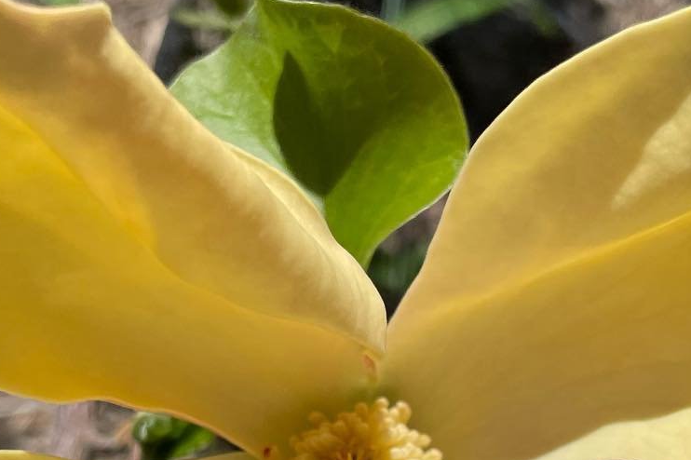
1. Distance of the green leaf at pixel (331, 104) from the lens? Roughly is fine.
20 cm
